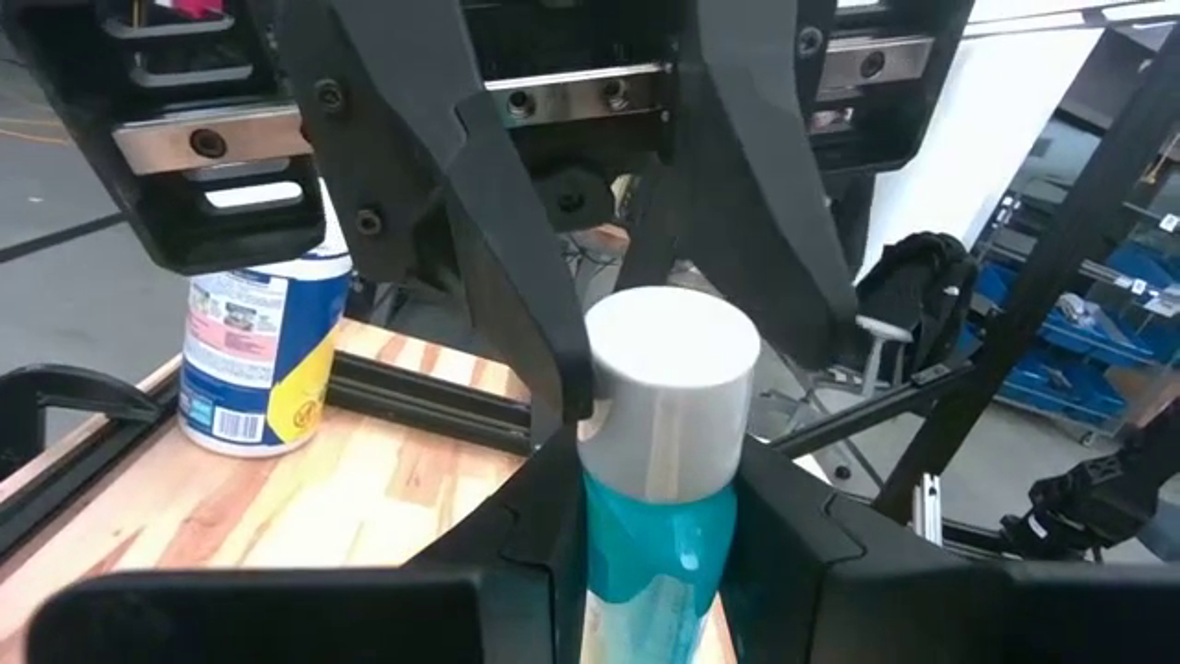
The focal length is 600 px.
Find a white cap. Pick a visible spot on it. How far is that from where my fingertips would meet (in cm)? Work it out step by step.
Where the fingertips would meet: at (649, 442), depth ≈ 11.0 cm
White cap: at (673, 338), depth ≈ 7.2 cm
Ahead = object depth − fingertip depth = 7.2 − 11.0 = -3.8 cm
Right of the fingertips ≈ 0.0 cm
Down from the fingertips ≈ -1.9 cm
Distance = √(ahead² + right² + down²) = √((-3.8)² + 0.0² + (-1.9)²) = 4.2 cm
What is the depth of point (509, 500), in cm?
7.3
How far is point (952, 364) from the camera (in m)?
0.611
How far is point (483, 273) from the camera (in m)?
0.082
